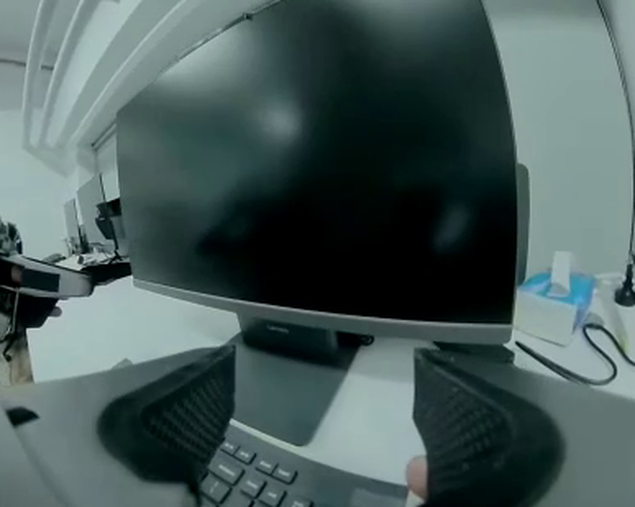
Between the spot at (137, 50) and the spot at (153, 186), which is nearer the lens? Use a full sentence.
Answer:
Of the spot at (153, 186) and the spot at (137, 50), the shallower in depth is the spot at (153, 186).
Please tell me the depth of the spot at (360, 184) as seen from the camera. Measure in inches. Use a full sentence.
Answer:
Measured from the camera, the spot at (360, 184) is 7.2 in away.
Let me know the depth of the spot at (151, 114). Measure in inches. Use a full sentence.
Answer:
Measured from the camera, the spot at (151, 114) is 11.2 in away.
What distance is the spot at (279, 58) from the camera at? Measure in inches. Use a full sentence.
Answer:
The spot at (279, 58) lies at roughly 7.3 in from the camera.
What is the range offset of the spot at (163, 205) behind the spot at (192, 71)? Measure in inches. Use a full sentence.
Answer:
From the viewpoint, the spot at (163, 205) is farther than the spot at (192, 71) by approximately 2.8 in.
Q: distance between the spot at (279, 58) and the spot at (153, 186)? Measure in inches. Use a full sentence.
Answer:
From the spot at (279, 58) to the spot at (153, 186) it is 9.8 in.
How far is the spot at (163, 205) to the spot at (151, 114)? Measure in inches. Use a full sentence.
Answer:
The spot at (151, 114) lies at a distance from the spot at (163, 205) of about 5.4 in.
